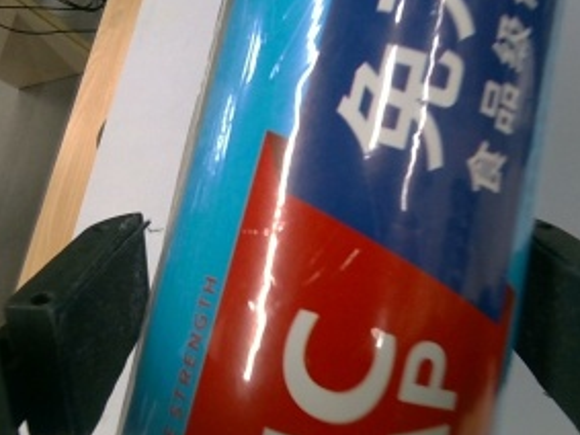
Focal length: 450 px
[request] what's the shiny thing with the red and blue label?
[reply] A glossy printed cylindrical container
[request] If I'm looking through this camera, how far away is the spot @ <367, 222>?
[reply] about 68 millimeters
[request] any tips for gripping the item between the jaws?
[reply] Grip gently but firmly; it looks slick
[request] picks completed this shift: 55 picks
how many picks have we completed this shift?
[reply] We've completed 55 picks this shift.
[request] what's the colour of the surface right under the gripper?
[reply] White, with light wood beside it
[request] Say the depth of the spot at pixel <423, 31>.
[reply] about 70 millimeters
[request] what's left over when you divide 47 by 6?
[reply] The remainder is 5.
